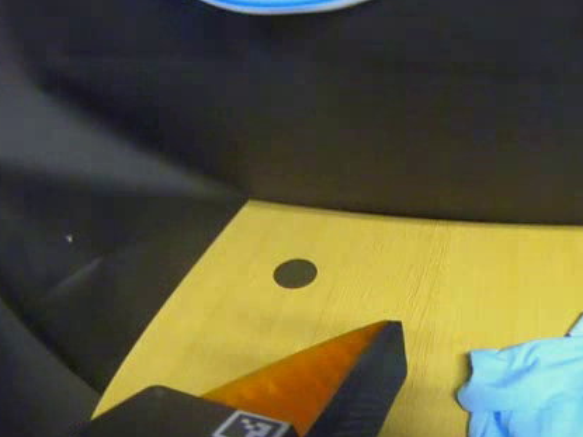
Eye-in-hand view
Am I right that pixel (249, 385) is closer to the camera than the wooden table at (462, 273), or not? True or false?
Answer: True
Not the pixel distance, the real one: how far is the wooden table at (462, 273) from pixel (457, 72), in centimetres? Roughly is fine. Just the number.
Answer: 26
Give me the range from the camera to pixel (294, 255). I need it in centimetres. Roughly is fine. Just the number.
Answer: 58
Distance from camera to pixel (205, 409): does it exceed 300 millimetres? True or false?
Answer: False
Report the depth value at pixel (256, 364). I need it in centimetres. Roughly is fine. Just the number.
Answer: 46
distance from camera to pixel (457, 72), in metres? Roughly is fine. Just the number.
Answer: 0.35
